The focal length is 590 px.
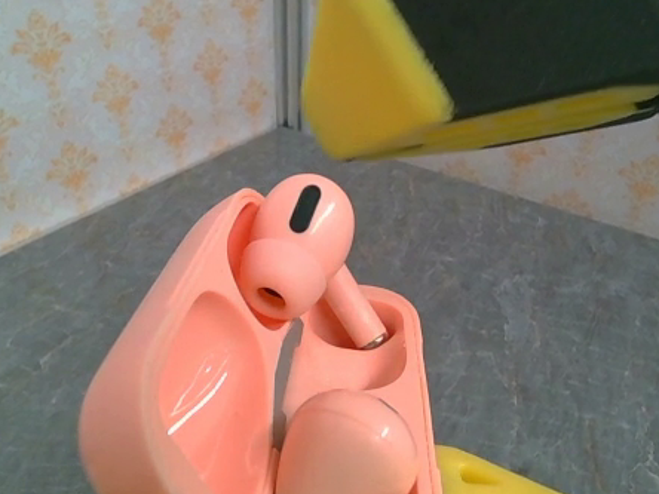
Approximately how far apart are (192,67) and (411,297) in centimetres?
40.4

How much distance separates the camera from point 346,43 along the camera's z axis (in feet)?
0.333

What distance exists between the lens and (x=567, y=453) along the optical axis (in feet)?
1.194

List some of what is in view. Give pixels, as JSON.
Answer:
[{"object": "salmon-pink charging case", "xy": [168, 413]}]

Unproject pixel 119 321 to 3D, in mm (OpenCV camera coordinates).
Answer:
(-166, 59, 461)

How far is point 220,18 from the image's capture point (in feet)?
2.351

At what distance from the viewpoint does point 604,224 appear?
0.612m

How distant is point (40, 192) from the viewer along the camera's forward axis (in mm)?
590

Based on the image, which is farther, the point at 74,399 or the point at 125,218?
the point at 125,218

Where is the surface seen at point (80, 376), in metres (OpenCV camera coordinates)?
(-0.175, 0.091, 0.410)

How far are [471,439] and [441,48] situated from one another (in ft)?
1.085

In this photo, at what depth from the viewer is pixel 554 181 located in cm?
69.3

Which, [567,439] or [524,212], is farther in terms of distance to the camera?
[524,212]

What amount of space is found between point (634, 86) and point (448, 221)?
1.750 feet

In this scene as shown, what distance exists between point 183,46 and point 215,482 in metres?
0.690

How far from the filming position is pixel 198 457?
0.206 ft

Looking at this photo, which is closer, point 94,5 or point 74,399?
point 74,399

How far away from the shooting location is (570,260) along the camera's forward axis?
552 millimetres
